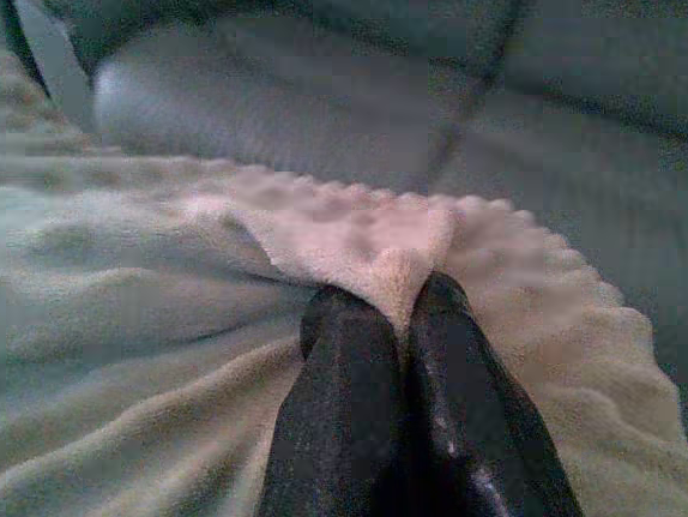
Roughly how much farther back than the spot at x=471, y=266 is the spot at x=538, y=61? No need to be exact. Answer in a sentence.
It's 0.79 m deeper.

